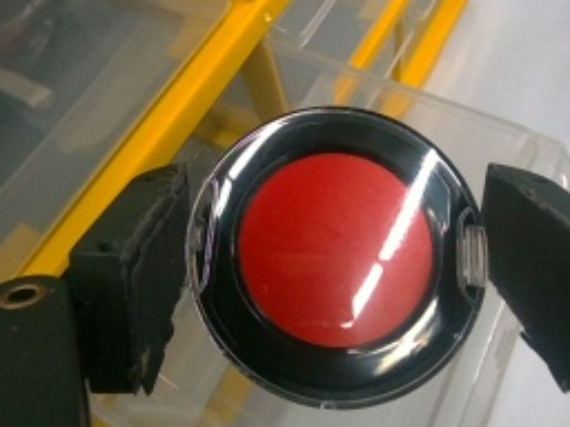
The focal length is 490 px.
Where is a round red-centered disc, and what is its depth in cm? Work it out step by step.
Location: (335, 252)
Edge pixels: (239, 251), (433, 251)
Size in the image = 433 - 239 = 194 px
Real size: about 3.3 cm
Distance = focal length * real size / size in the image = 490 * 3.3 / 194 = 8.3 cm
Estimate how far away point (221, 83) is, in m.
0.15
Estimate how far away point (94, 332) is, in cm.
6.9
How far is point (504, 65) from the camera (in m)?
0.39
